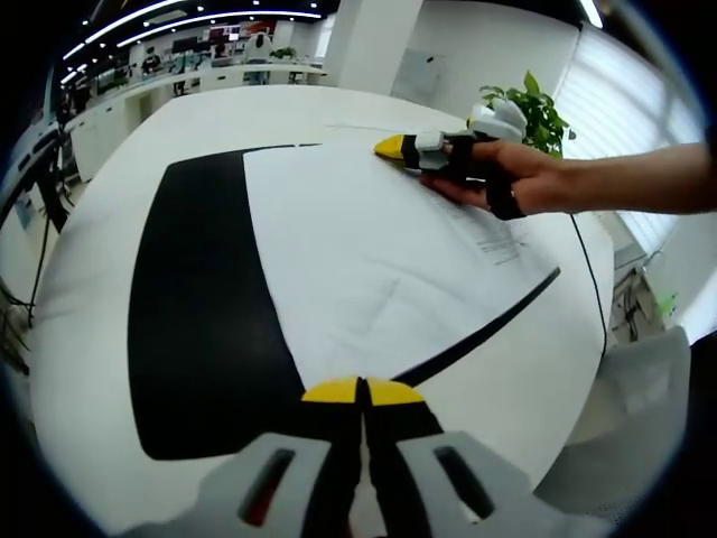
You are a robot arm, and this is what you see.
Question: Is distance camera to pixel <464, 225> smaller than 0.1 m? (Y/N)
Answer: N

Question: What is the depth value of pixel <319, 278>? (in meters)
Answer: 0.159 m

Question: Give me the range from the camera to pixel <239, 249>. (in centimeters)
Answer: 16.1 cm

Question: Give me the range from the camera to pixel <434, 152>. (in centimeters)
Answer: 23.3 cm

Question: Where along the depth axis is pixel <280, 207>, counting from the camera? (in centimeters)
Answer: 19.8 cm

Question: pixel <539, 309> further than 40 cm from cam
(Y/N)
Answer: N

